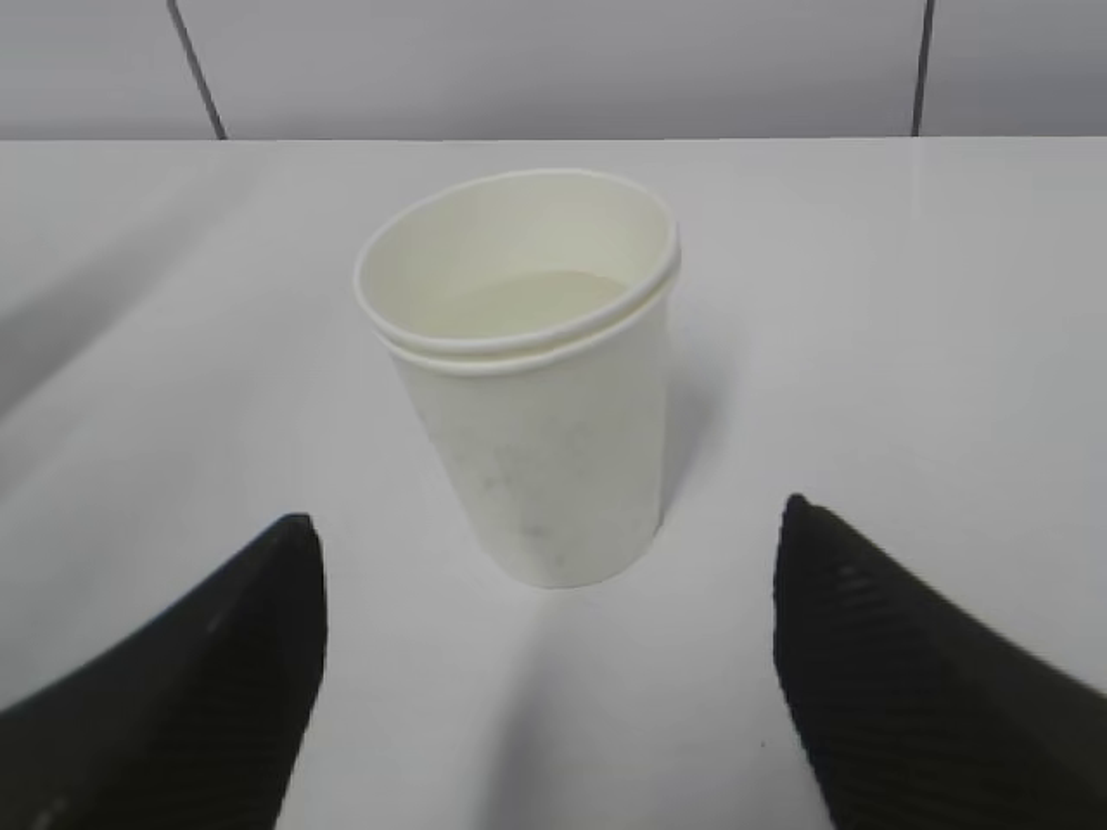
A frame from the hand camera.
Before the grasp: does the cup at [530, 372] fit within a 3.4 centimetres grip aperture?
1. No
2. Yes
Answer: 1
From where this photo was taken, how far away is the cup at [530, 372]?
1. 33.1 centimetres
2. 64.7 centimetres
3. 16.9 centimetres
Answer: 3
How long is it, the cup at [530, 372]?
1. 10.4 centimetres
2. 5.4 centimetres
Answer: 1
